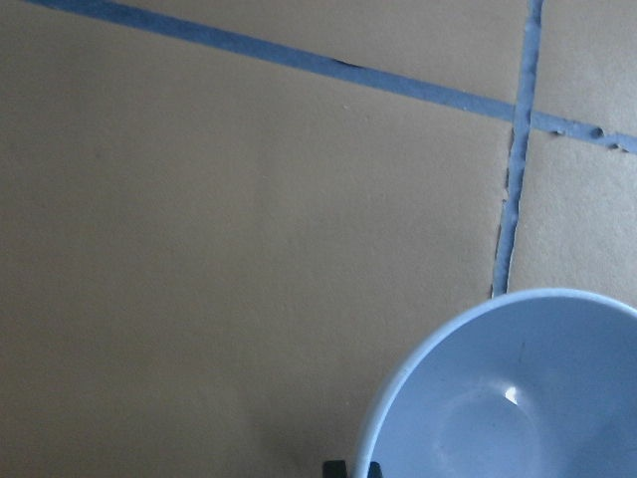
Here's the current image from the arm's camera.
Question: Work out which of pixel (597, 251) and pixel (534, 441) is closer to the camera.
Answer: pixel (534, 441)

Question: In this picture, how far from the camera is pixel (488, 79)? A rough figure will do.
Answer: 24cm

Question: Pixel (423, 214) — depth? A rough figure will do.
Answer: 23cm

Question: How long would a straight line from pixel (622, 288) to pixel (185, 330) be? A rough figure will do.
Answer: 22cm

